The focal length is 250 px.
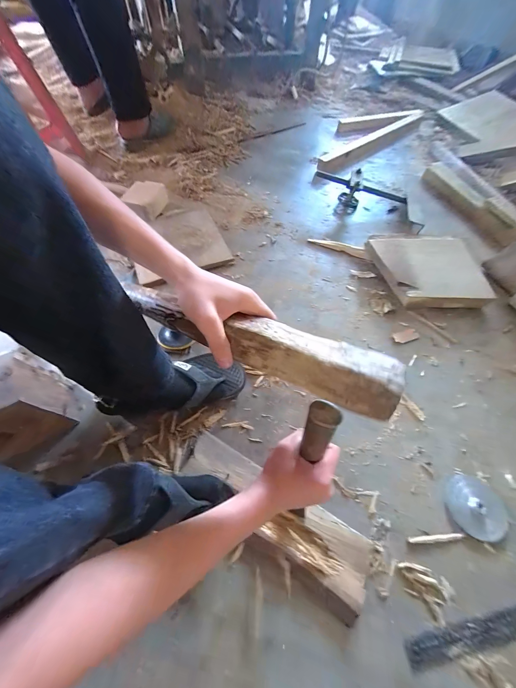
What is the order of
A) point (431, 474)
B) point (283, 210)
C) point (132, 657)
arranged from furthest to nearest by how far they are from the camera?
point (283, 210)
point (431, 474)
point (132, 657)

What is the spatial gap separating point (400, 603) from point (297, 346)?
440mm

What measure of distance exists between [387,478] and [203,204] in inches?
36.52

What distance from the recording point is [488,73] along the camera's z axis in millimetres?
1263

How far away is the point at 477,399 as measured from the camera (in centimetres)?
53.5

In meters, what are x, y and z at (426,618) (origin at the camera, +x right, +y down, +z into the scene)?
(0.248, 0.403, 0.369)

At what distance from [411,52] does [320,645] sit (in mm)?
2518

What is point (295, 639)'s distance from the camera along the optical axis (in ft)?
1.190

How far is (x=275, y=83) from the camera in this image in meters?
1.450

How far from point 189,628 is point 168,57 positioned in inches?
74.84

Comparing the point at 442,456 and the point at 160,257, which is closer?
the point at 160,257

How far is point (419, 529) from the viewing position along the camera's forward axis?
0.417 meters

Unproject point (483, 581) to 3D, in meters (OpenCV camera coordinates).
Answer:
(0.347, 0.366, 0.387)

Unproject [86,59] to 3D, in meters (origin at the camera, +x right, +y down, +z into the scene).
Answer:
(-0.681, -1.127, 0.995)

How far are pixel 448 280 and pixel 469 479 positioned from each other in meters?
0.470

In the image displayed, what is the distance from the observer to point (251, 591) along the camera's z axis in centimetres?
37.8

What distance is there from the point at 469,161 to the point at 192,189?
42.72 inches

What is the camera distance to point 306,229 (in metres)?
0.801

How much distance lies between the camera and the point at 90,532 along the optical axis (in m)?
0.213

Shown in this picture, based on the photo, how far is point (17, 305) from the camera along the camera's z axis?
0.218 metres

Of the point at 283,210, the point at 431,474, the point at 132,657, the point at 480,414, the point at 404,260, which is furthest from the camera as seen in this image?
the point at 283,210

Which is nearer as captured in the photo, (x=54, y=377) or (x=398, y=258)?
(x=54, y=377)

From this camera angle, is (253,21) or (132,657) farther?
(253,21)
